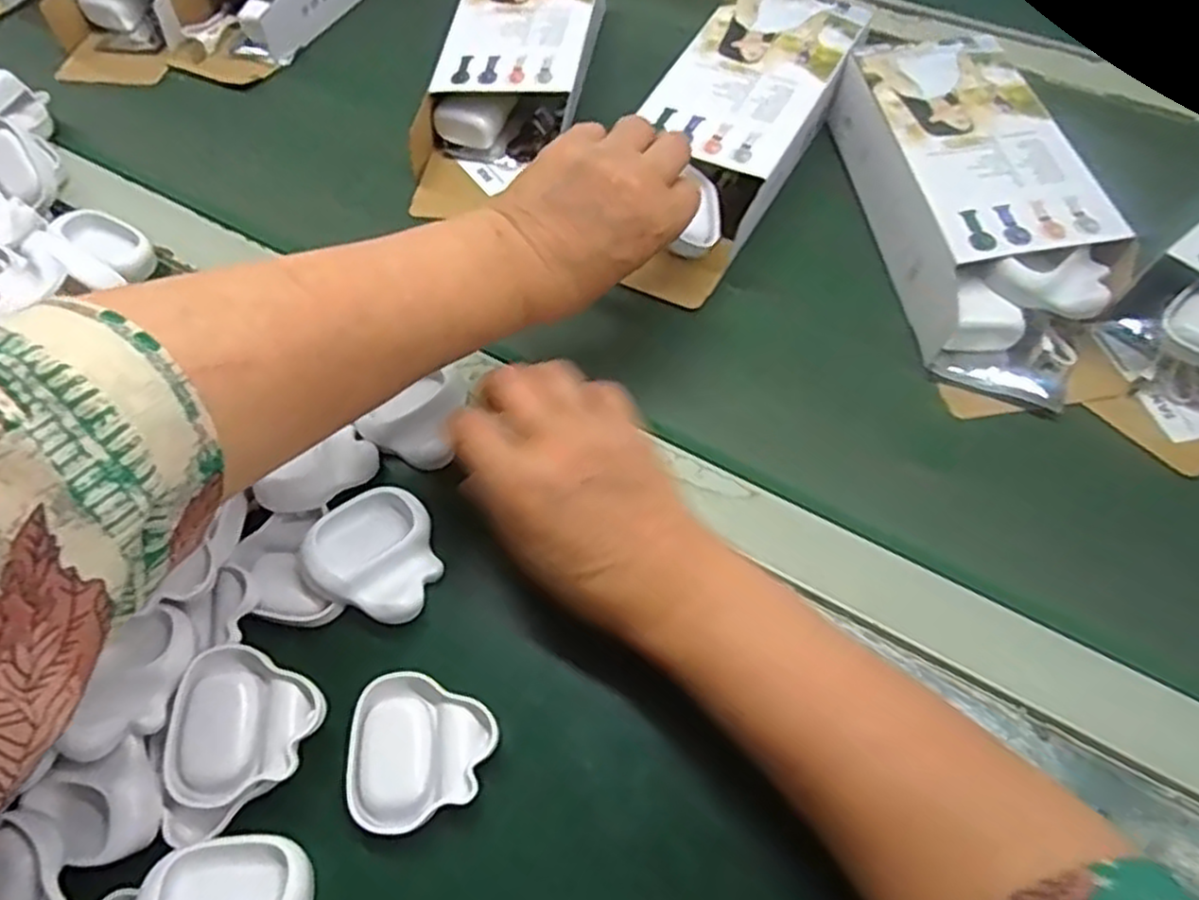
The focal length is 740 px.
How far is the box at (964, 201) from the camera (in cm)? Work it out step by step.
Edges: (910, 43), (1059, 412)
Real size ≈ 23.3 cm
Size in pixels = √((1059 - 910)² + (412 - 43)²) = 398 px
Distance from the camera = focal length · real size / size in pixels = 740 · 23.3 / 398 = 43.3 cm
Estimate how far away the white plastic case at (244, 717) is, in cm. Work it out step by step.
Edges: (223, 645), (223, 806)
Real size ≈ 7.0 cm
Size in pixels = 806 - 645 = 161 px
Distance from the camera = focal length · real size / size in pixels = 740 · 7.0 / 161 = 32.2 cm
